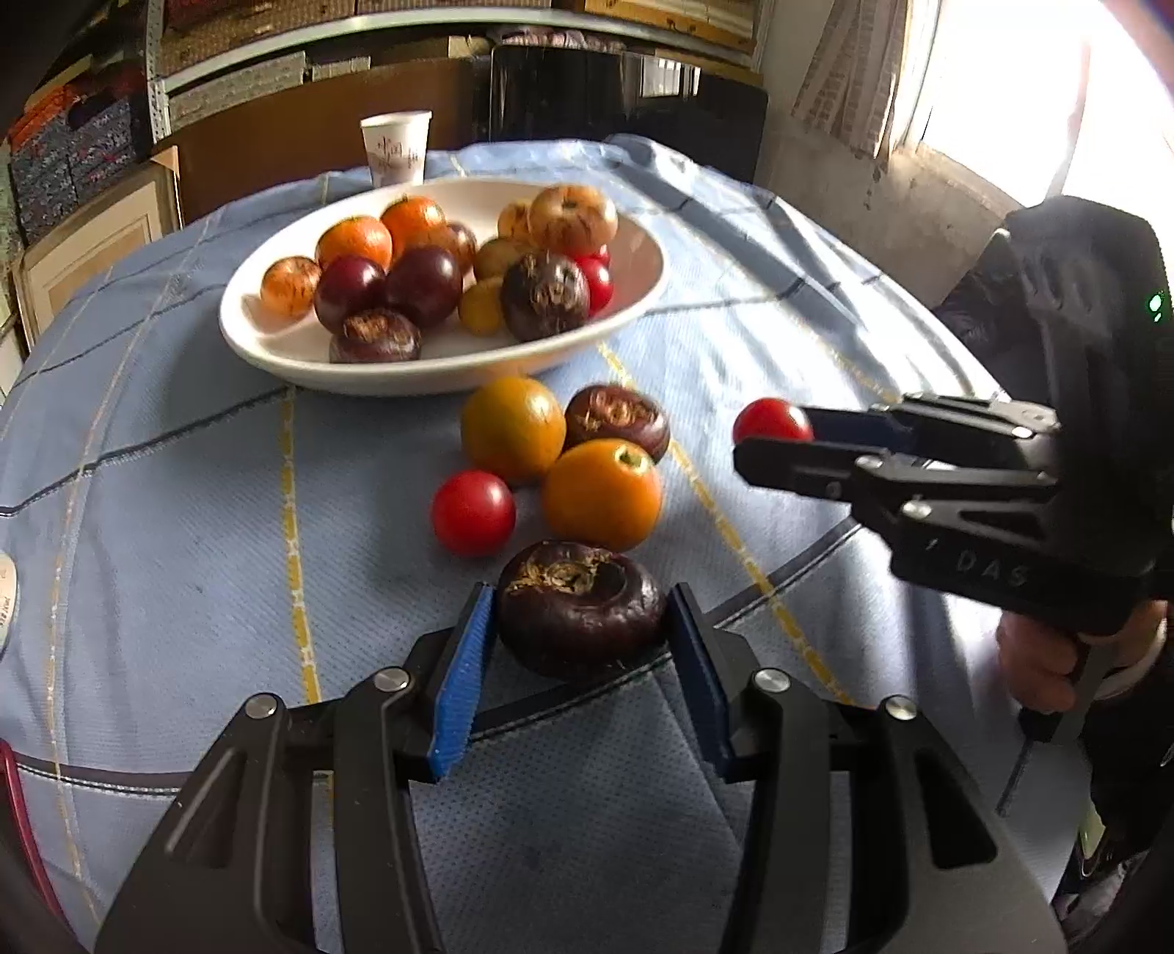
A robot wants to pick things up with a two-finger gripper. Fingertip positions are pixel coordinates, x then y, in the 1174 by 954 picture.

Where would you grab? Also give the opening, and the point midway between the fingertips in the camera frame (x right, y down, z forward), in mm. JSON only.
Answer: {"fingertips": [[405, 539], [545, 518]], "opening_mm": 48, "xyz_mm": [-35, 15, 148]}

